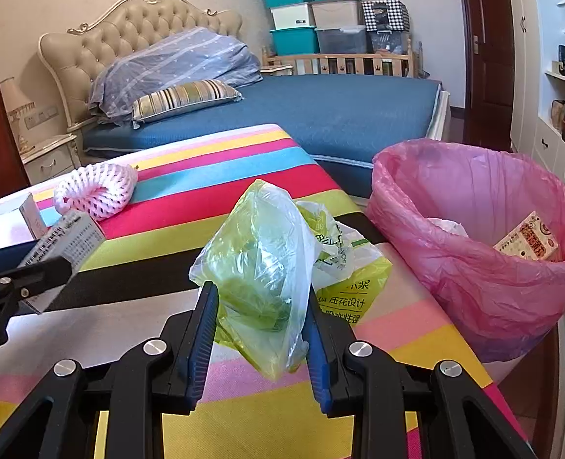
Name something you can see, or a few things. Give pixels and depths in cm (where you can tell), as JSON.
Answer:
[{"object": "crumpled green plastic bag", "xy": [262, 272], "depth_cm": 11.3}, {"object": "pink-lined trash bin", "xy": [484, 238]}, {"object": "wrapper", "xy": [528, 238]}]

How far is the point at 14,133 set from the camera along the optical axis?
3.998 feet

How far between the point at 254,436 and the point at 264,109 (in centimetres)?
121.6

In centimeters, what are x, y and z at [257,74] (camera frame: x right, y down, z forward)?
(-18.7, -124.8, 220.0)

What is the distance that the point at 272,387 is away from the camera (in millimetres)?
135

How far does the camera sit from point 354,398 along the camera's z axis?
0.218 ft

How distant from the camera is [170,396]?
6.3 cm

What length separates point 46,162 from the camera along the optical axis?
1.283m

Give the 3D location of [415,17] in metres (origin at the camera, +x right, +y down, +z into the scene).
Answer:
(1.691, -2.536, 2.734)

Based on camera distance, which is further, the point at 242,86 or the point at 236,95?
the point at 242,86

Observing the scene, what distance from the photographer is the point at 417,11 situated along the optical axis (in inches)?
105.15

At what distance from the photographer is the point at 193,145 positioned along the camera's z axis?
0.449 m

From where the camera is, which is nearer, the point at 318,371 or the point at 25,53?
the point at 318,371

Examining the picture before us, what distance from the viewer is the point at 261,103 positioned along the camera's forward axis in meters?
1.284

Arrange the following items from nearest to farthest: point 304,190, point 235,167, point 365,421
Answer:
point 365,421 → point 304,190 → point 235,167

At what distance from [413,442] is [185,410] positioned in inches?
4.25

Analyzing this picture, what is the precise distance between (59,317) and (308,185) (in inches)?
10.16

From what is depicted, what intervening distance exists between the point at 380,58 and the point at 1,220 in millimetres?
3253
